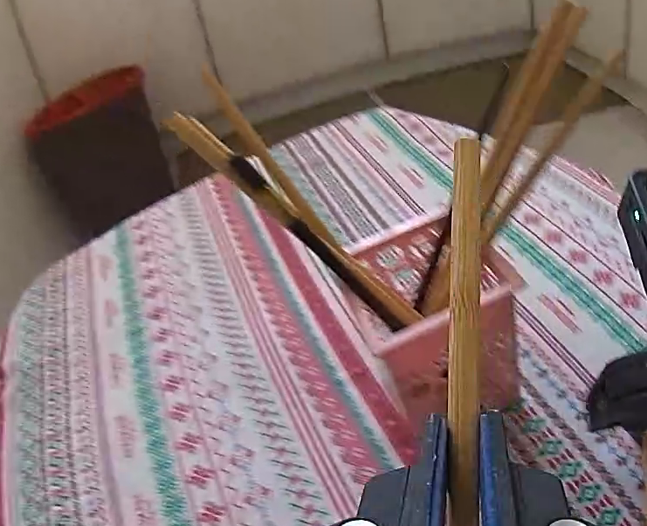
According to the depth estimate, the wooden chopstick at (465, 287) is 14cm from the camera.
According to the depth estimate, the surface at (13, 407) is 42cm from the camera.
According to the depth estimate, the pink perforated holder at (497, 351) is 26cm from the camera.
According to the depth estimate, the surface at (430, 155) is 53cm from the camera.
